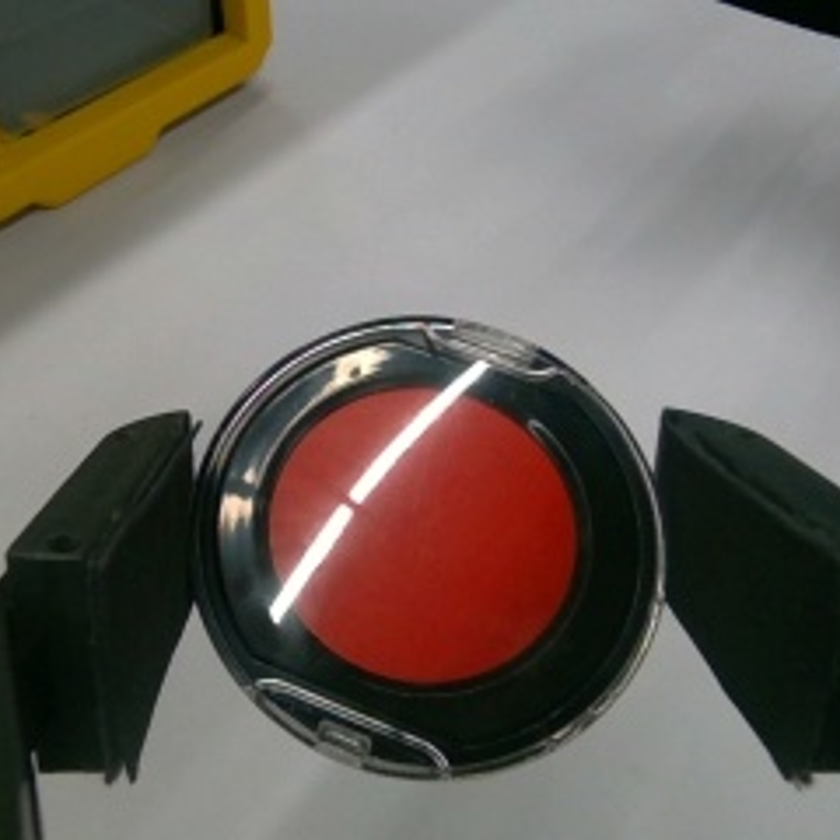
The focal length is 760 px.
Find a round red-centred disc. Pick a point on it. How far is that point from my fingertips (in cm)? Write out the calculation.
Where the fingertips would meet: at (409, 470), depth ≈ 11.4 cm
Round red-centred disc: at (421, 509), depth ≈ 8.3 cm
Ahead = object depth - fingertip depth = 8.3 - 11.4 = -3.1 cm
Right of the fingertips ≈ -0.1 cm
Down from the fingertips ≈ 0.2 cm
Distance = √(ahead² + right² + down²) = √((-3.1)² + (-0.1)² + 0.2²) = 3.1 cm
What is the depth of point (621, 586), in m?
0.083
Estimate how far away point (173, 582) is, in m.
0.083
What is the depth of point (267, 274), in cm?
28.1
